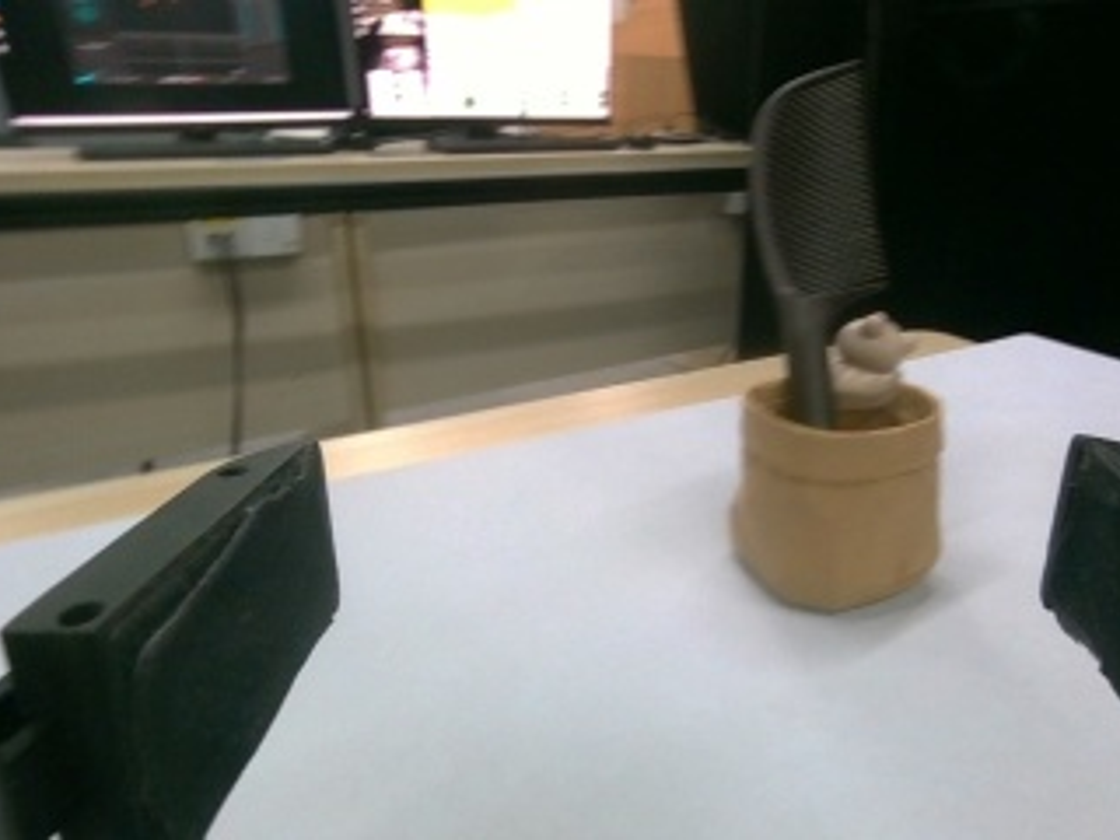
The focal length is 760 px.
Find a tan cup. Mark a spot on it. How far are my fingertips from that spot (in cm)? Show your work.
Where the fingertips would meet: at (677, 470), depth ~ 11.4 cm
Tan cup: at (838, 533), depth ~ 28.0 cm
Forward = object depth - fingertip depth = 28.0 - 11.4 = 16.6 cm
Right of the fingertips ~ 7.3 cm
Down from the fingertips ~ 3.4 cm
Total distance = sqrt(forward**2 + right**2 + down**2) = sqrt(16.6**2 + 7.3**2 + 3.4**2) = 18.5 cm
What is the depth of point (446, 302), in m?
1.55
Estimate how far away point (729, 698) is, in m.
0.26
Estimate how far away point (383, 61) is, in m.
1.61
